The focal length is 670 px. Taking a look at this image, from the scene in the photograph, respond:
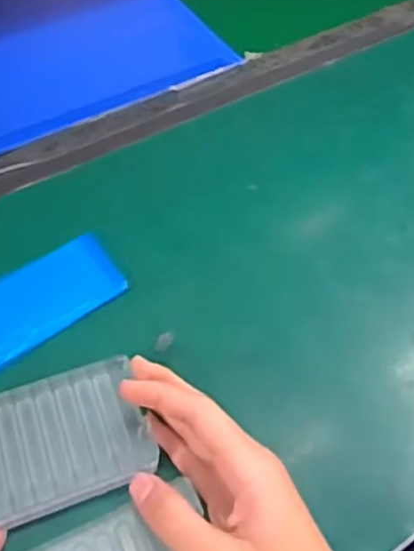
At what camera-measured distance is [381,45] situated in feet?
2.152

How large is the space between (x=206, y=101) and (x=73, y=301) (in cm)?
23.5

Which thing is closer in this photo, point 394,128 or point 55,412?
point 55,412

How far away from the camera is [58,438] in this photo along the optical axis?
0.405 m

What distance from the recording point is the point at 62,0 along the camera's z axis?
0.681 meters

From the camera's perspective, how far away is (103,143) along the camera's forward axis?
0.567 metres

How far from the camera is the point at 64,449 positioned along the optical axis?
40.3 centimetres

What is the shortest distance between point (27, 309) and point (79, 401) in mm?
87

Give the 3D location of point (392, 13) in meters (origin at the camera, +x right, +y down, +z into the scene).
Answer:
(0.204, -0.288, 0.704)

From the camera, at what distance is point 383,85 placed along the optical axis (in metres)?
0.619

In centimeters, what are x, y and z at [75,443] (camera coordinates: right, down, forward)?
(-7.7, 9.3, 40.4)

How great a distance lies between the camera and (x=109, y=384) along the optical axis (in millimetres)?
425

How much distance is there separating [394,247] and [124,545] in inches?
11.17

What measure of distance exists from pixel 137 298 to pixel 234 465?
0.157 meters

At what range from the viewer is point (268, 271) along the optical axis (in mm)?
496

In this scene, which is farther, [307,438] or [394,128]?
[394,128]

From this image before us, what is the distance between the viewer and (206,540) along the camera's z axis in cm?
35.2

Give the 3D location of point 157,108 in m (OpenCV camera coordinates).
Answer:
(-0.045, -0.153, 0.591)

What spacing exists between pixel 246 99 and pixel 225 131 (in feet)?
0.133

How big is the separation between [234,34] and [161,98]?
14.97 inches
